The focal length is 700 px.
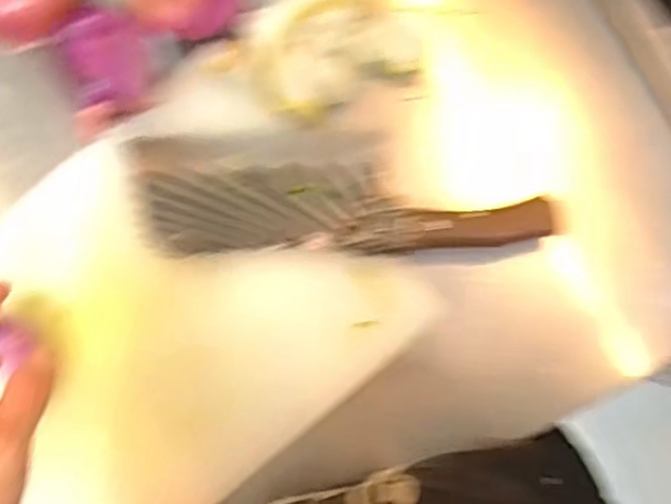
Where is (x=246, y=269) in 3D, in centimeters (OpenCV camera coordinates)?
(-6.4, 1.3, 49.9)

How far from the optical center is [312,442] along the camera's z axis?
57.0 cm

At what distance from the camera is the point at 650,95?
58.6cm

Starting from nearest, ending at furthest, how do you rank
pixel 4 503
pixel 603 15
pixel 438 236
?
pixel 4 503, pixel 438 236, pixel 603 15

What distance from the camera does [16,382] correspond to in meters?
0.347

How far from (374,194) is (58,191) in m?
0.233

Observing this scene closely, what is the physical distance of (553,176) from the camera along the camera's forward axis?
677mm

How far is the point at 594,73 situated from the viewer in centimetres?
61.4

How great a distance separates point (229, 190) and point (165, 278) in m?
0.078

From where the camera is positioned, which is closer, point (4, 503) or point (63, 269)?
point (4, 503)

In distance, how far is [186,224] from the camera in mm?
505

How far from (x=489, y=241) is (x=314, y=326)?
137 millimetres

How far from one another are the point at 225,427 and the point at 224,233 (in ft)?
0.460

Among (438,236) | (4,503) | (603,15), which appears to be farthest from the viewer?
(603,15)

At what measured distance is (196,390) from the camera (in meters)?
0.505

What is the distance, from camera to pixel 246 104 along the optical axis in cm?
50.5

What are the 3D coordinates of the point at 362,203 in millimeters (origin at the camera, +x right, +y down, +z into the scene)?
(19, -35, 501)

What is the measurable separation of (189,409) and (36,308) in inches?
5.42

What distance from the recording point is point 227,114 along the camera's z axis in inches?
19.97

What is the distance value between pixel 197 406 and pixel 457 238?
0.725 feet

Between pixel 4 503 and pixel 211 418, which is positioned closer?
pixel 4 503

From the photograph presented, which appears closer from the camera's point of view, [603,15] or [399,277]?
[399,277]

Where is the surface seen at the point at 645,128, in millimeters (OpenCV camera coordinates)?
(262, -105, 596)
